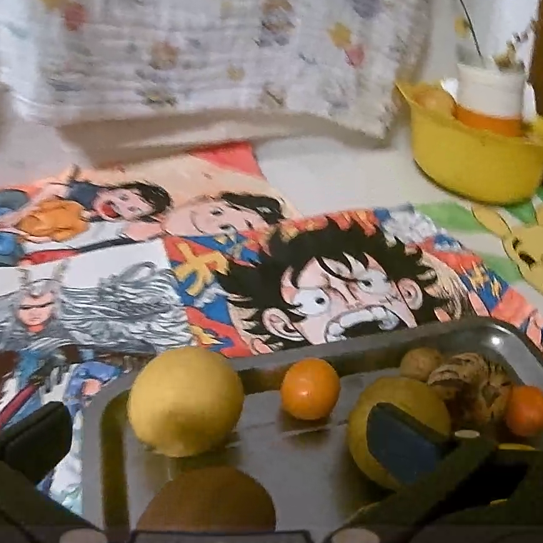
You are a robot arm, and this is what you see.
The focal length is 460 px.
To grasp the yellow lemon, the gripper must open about 5.6 cm.
